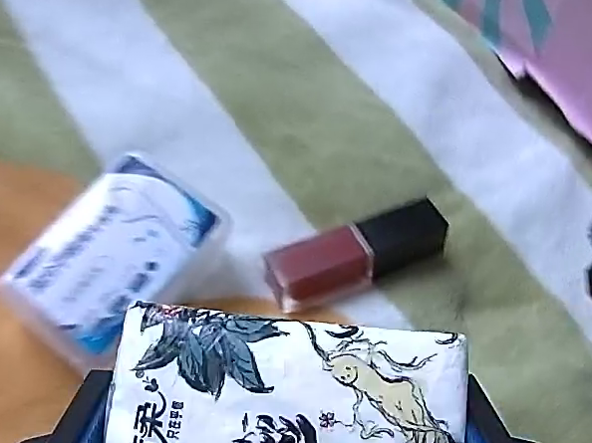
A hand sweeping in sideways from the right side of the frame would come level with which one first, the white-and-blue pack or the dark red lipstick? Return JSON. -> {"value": "the dark red lipstick"}
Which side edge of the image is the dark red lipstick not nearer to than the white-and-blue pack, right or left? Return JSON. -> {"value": "left"}
